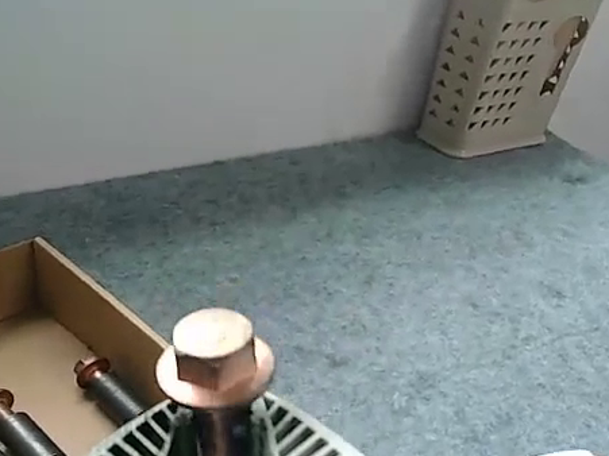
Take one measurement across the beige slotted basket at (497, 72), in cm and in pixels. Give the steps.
Physical size ≈ 13.7 cm
Opposite edges: (438, 50), (566, 82)
Size in the image = √((566 − 438)² + (82 − 50)²) = 132 px
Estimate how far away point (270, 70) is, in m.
0.53
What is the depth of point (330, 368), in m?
0.37
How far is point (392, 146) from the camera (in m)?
0.63
